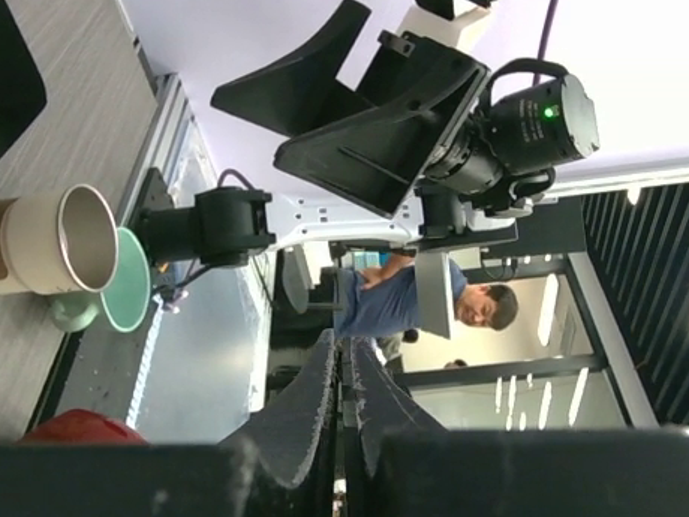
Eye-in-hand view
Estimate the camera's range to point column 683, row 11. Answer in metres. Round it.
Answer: 0.82 m.
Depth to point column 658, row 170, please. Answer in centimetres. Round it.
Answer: Approximately 101 cm.
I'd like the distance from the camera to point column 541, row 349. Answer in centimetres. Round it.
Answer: The camera is 467 cm from point column 541, row 349.
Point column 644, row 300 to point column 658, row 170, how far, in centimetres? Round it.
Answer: I'd say 360 cm.
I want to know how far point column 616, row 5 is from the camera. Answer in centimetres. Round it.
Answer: Roughly 81 cm from the viewpoint.
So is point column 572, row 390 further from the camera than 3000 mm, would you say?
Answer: yes
